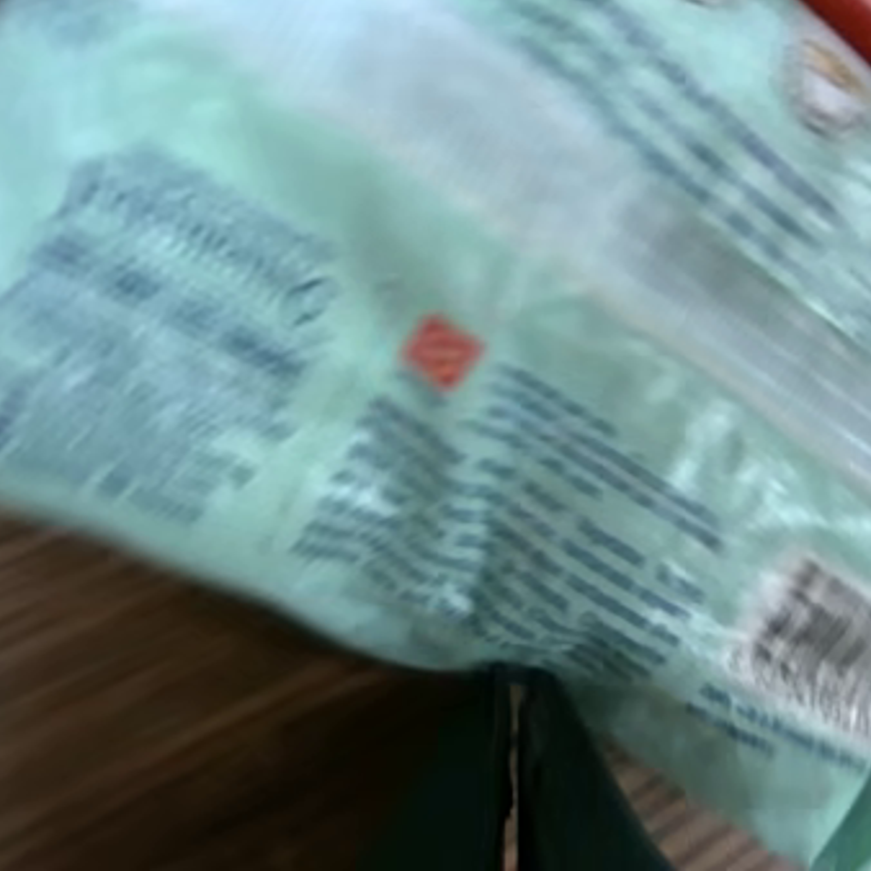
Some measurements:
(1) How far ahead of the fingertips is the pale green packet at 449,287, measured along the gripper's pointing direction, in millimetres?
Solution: 8
